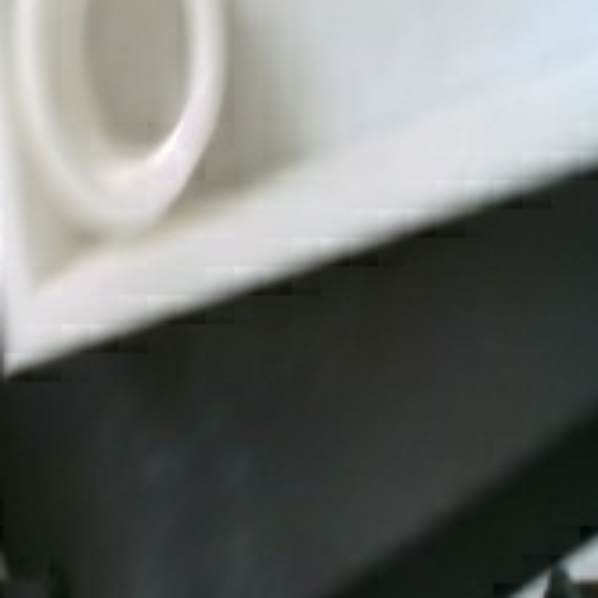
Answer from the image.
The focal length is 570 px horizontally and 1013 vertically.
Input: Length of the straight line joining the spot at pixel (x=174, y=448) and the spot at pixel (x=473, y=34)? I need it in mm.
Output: 84mm
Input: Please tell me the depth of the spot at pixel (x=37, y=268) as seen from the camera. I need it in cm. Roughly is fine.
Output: 10cm
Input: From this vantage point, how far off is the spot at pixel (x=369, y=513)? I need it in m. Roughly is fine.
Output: 0.14m
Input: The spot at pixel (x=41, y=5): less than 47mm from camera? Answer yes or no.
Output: no
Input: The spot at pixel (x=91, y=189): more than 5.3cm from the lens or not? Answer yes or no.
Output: yes
